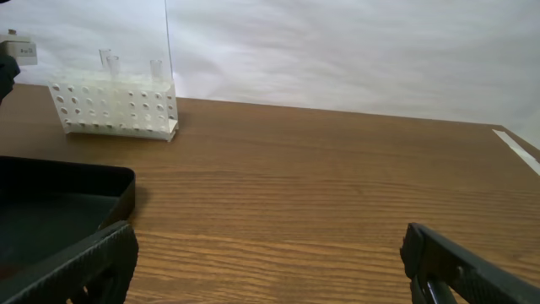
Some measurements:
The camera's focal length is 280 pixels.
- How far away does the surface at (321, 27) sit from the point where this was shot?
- 54 centimeters or so.
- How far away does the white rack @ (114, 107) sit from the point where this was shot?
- 43 centimeters or so.
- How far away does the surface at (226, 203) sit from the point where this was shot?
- 35 centimeters or so.
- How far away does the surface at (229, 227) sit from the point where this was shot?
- 32 centimeters or so.
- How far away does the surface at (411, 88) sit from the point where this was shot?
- 60 centimeters or so.
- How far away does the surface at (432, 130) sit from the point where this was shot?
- 59 centimeters or so.
